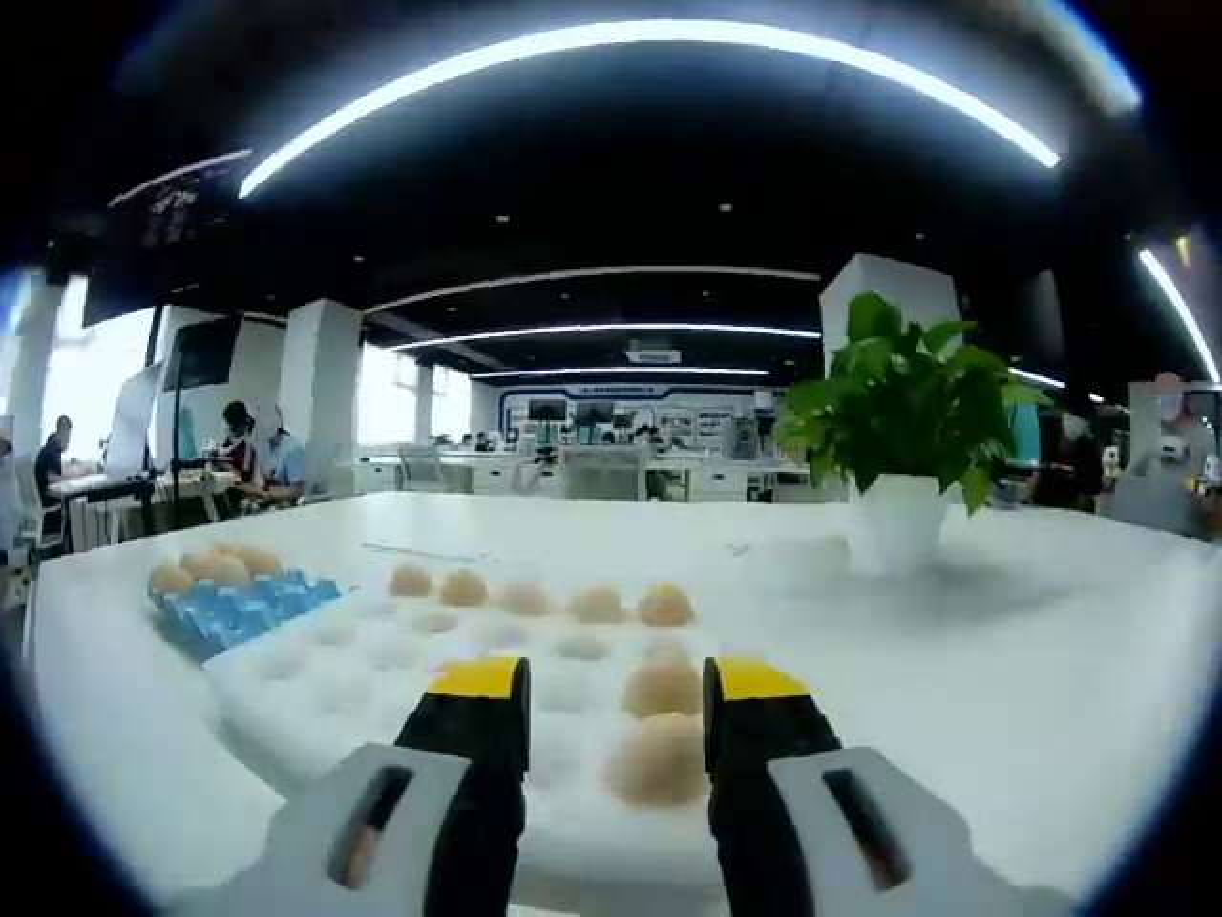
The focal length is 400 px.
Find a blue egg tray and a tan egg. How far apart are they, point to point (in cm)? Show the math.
Blue egg tray: pixel (281, 597), depth ~ 23.1 cm
Tan egg: pixel (663, 606), depth ~ 26.7 cm
Difference across the image ~ 30.5 cm
Depth difference = 26.7 - 23.1 = 3.6 cm
Straight-line distance = sqrt(difference across the image**2 + depth difference**2) = sqrt(30.5**2 + 3.6**2) = 30.7 cm
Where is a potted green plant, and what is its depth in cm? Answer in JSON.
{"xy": [905, 419], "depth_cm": 36.3}
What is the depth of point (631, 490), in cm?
213.6
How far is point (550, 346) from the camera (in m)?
5.183
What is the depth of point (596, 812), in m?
0.106
